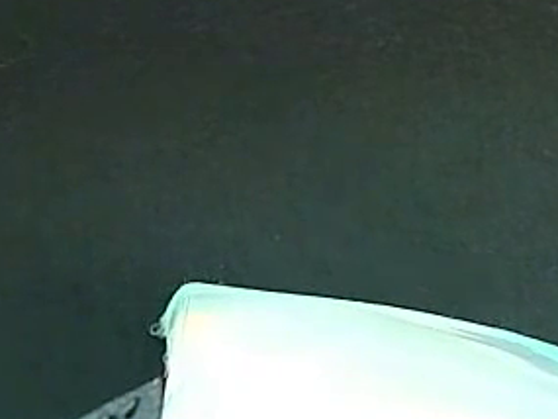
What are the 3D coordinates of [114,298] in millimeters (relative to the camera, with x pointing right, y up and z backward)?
(-54, -29, -288)

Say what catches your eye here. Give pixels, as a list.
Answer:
- pouch (408, 382)

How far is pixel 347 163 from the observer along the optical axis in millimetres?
307

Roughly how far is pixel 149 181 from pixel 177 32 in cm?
5.7

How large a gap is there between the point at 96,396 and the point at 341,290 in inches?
3.42

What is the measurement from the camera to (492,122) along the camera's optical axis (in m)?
0.315

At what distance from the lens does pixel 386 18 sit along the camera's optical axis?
12.81 inches

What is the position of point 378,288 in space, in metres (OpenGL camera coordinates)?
(0.033, -0.026, -0.294)

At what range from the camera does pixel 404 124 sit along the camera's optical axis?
1.026 ft

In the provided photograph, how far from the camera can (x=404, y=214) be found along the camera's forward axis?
30.2cm

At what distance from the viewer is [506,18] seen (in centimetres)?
32.8

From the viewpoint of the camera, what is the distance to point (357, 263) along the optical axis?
296 millimetres

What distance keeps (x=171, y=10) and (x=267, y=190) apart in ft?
0.248

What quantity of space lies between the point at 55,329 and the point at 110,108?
3.14 inches

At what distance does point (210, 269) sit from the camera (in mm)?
293
